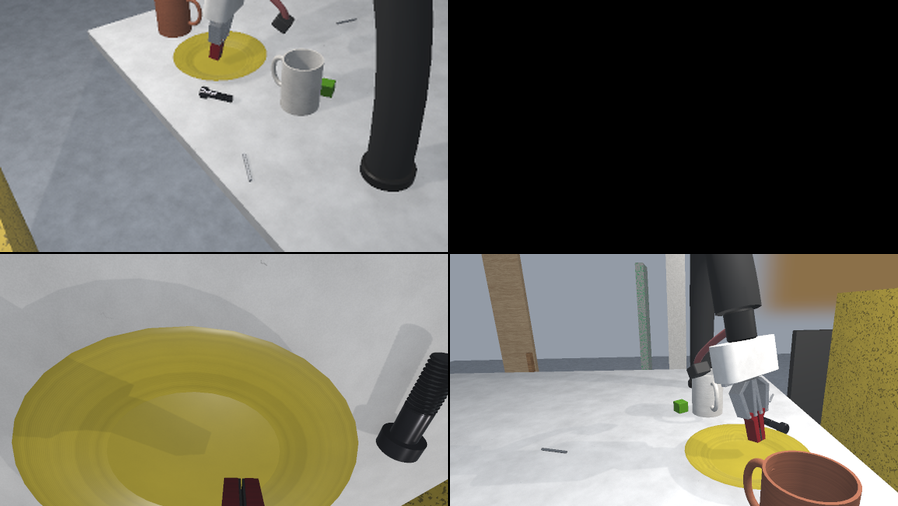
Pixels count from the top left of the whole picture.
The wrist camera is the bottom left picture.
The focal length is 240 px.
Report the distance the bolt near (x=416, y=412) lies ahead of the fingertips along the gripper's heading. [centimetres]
The bolt near (x=416, y=412): 1.0 centimetres.
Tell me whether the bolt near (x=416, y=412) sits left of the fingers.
nope
